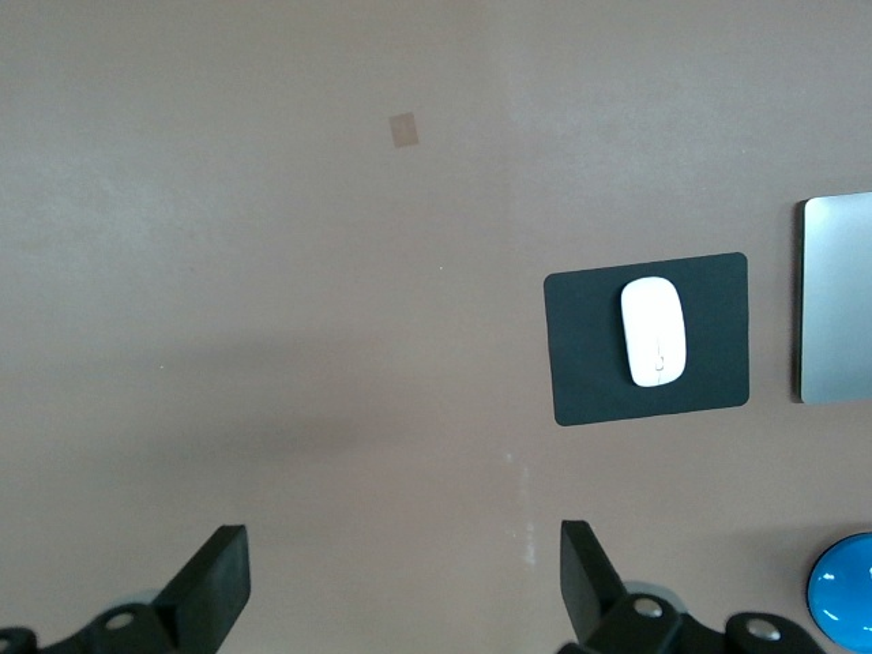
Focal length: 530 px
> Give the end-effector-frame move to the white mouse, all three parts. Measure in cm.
21.8 cm right, then 4.9 cm up, then 36.1 cm forward
